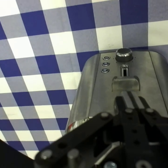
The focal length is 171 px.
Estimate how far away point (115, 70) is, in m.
0.24
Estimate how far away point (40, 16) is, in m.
0.30
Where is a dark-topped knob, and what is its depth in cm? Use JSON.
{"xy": [124, 54], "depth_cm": 24.8}
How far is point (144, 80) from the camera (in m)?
0.21
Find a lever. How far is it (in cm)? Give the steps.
Pixel: (126, 84)
Edges: (111, 84), (139, 83)
Apparent span = √((139 − 111)² + (84 − 83)²) = 28 px
Actual span ≈ 3.1 cm
Distance from the camera = focal length × actual span ÷ apparent span = 171 × 3.1 ÷ 28 = 18.9 cm
